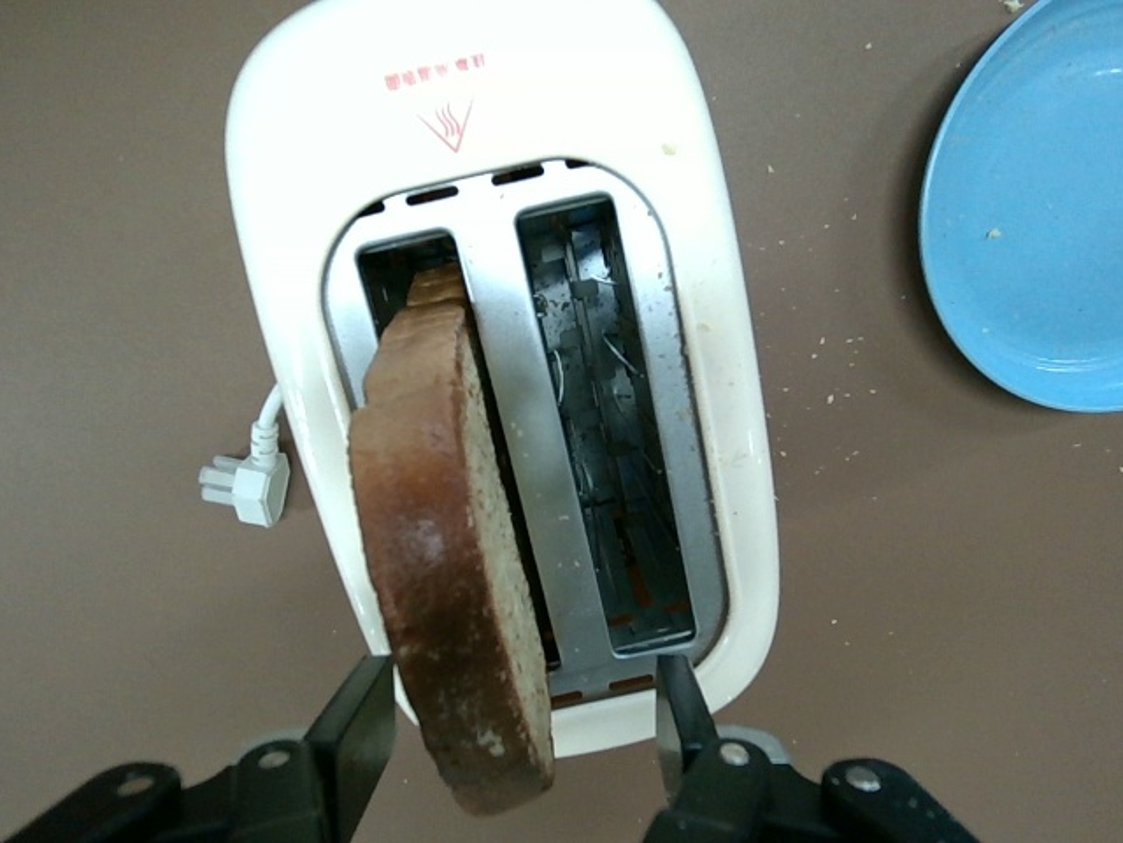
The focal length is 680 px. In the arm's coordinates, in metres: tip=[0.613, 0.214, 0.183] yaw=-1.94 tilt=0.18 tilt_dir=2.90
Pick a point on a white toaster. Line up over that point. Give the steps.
White toaster: pixel (300, 158)
Where the gripper would land: (524, 686)
Gap right in the image: about -0.051 m
Gap up in the image: about 0.124 m
Image right, in the arm's axes = (cos(yaw), sin(yaw)) = (cos(-1.94), sin(-1.94)) = (-0.361, -0.933)
Image up, in the arm's axes = (-sin(yaw), cos(yaw)) = (0.933, -0.361)
Move = gap right * image right + gap up * image up = -0.051 * (-0.361, -0.933) + 0.124 * (0.933, -0.361) = (0.134, 0.003) m
Goal = tip + move = (0.613, 0.214) + (0.134, 0.003) = (0.747, 0.217) m
Distance to move = sqrt(0.134^2 + 0.003^2) = 0.134 m
Lined up to begin with (within 0.02 m)? 0.134 >= 0.02, so no
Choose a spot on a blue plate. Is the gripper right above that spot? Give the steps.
Blue plate: pixel (1036, 195)
Where the gripper would land: (524, 686)
Gap right in the image: about 0.241 m
Gap up in the image: about 0.123 m
Image right, in the arm's axes = (cos(yaw), sin(yaw)) = (cos(-1.94), sin(-1.94)) = (-0.361, -0.933)
Image up, in the arm's axes = (-sin(yaw), cos(yaw)) = (0.933, -0.361)
Move = gap right * image right + gap up * image up = 0.241 * (-0.361, -0.933) + 0.123 * (0.933, -0.361) = (0.028, -0.269) m
Goal = tip + move = (0.613, 0.214) + (0.028, -0.269) = (0.641, -0.055) m
Distance to move = sqrt(0.028^2 + (-0.269)^2) = 0.270 m
Lined up (within 0.02 m)? 0.270 >= 0.02, so no
